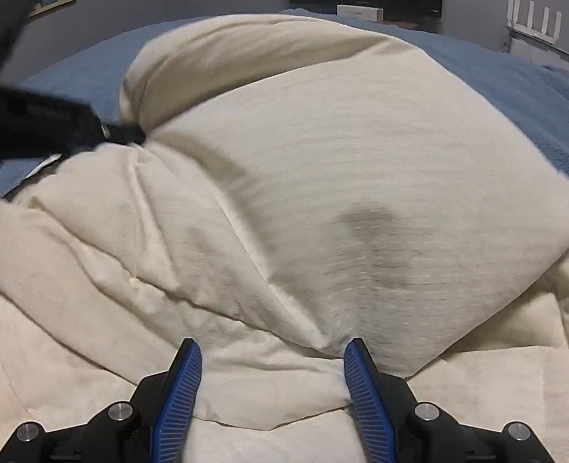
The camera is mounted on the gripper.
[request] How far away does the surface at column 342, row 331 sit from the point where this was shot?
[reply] 4.3 inches
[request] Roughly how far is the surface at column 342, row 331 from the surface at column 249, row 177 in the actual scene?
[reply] 2.6 inches
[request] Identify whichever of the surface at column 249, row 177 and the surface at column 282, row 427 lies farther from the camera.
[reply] The surface at column 249, row 177
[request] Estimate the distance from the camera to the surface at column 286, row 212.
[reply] 4.6 inches
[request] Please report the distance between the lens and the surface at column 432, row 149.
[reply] 4.6 inches
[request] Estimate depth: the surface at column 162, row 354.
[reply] 4.4 inches
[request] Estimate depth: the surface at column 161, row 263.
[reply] 4.7 inches
